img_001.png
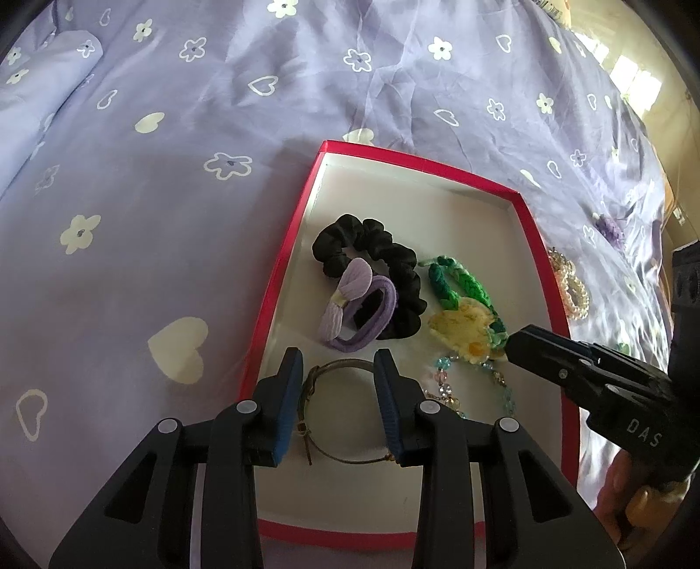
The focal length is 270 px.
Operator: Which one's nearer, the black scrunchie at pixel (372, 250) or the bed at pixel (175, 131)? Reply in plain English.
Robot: The black scrunchie is closest.
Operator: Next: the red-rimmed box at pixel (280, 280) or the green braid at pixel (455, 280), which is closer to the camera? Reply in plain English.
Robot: Pretty sure it's the red-rimmed box.
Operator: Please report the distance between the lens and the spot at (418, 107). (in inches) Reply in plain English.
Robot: Roughly 11.3 inches.
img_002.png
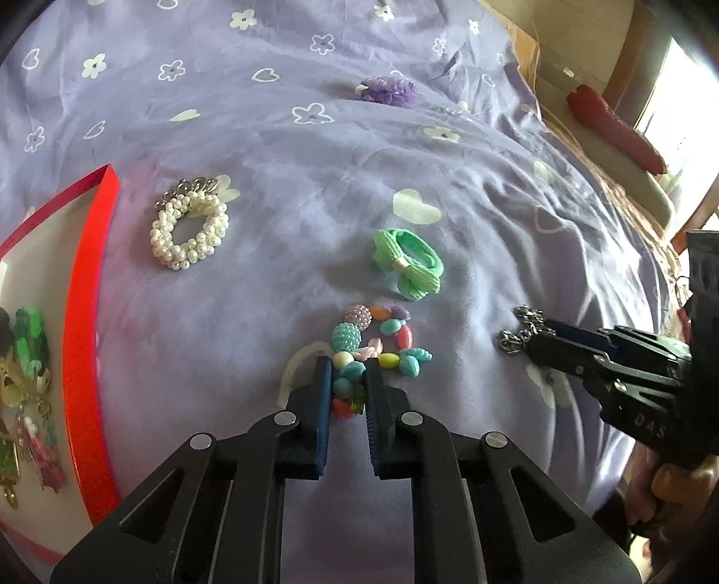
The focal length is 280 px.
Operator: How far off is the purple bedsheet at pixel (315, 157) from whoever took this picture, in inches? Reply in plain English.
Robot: The depth is 7.9 inches.
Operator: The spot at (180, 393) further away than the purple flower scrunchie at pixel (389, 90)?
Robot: No.
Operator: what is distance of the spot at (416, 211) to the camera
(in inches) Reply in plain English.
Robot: Close to 7.4 inches.
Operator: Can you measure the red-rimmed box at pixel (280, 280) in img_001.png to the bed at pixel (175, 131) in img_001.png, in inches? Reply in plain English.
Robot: Approximately 8.4 inches.
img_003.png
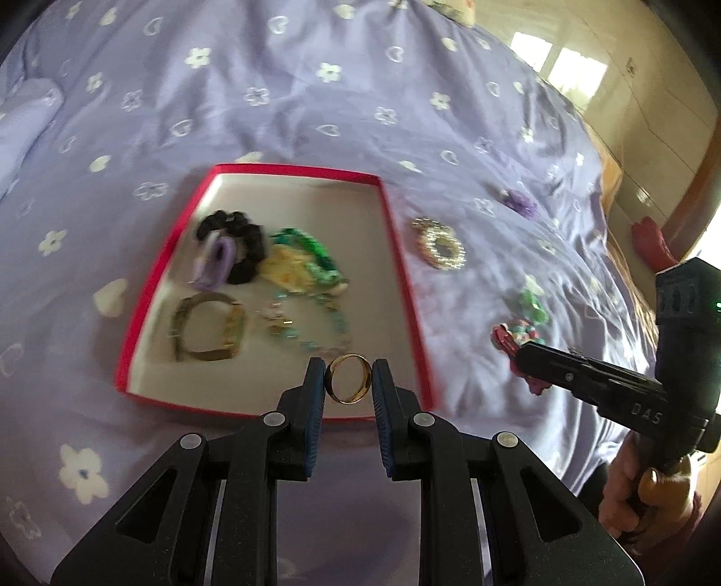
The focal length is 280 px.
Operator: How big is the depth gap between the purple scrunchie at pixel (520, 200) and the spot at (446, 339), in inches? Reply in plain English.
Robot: 8.1 inches.
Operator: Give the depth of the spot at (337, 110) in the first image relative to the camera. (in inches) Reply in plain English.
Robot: About 10.5 inches from the camera.
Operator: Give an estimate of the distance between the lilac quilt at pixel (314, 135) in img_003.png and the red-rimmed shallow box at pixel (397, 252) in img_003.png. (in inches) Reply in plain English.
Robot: Around 10.5 inches, point to point.
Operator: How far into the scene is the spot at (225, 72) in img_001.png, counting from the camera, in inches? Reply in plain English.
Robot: It's 9.6 inches away.
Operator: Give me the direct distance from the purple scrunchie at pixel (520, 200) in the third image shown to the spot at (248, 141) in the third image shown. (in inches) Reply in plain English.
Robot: Close to 19.3 inches.
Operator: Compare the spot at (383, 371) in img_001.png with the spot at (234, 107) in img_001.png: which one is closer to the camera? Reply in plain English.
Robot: Going with the spot at (383, 371) in img_001.png.
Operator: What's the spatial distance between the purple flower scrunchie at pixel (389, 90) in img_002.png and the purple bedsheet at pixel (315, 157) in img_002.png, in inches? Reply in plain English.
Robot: Around 7.1 inches, point to point.
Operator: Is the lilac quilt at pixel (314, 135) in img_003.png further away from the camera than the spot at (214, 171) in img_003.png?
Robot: Yes.
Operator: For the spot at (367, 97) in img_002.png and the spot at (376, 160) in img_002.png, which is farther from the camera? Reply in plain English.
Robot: The spot at (367, 97) in img_002.png, it's more distant.
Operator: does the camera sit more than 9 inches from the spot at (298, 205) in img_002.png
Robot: No.
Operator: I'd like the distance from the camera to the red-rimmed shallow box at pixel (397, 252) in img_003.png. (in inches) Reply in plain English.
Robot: Depth: 9.9 inches.
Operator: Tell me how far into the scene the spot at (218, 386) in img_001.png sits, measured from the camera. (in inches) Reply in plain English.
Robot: Close to 4.9 inches.
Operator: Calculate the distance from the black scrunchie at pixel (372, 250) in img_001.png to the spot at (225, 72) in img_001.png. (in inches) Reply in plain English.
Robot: Roughly 12.3 inches.
